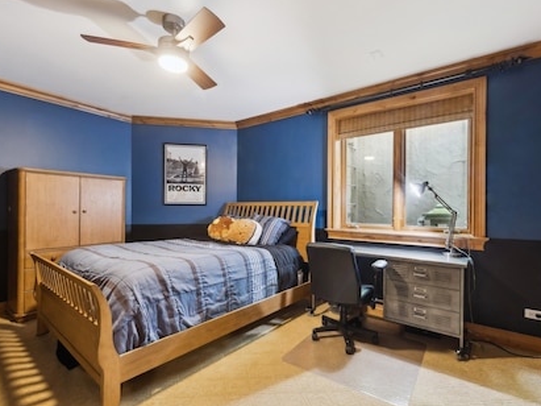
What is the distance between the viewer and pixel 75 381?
214 cm

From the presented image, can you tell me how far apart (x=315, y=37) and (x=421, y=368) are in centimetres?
279

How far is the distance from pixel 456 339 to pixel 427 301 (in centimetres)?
60

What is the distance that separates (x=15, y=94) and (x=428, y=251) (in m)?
5.01

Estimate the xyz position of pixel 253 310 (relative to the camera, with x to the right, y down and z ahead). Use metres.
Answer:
(-0.15, 1.02, 2.78)

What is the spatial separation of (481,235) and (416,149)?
112cm

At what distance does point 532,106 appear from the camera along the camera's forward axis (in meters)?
2.54

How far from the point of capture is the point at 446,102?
9.96ft

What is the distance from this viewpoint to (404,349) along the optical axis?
2.55m

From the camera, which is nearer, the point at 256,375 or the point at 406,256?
the point at 256,375

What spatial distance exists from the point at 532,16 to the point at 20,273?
17.0 ft

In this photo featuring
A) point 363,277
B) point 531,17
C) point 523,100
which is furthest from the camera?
point 363,277

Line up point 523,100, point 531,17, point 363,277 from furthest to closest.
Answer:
point 363,277
point 523,100
point 531,17

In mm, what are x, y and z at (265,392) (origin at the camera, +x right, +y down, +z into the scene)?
(-29, 1293, 1995)

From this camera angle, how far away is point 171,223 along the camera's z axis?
4.86 meters

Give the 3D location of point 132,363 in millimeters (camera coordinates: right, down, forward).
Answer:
(-861, 1008, 1872)

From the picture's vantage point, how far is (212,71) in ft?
10.5

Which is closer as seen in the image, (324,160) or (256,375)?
(256,375)

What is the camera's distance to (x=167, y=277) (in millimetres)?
2153

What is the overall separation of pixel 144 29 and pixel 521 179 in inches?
135

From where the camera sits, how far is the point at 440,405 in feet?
5.95

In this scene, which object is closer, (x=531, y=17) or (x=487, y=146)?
(x=531, y=17)

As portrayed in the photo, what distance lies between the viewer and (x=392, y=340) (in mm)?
2731
